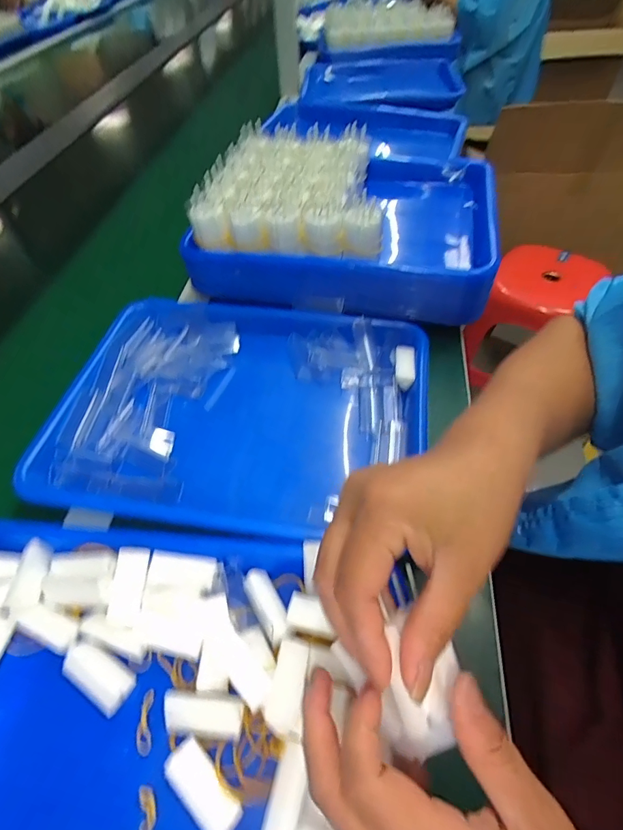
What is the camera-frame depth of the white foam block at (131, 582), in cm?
28.5
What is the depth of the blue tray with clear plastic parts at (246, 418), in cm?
41.4
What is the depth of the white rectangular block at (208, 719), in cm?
25.2
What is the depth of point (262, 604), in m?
0.277
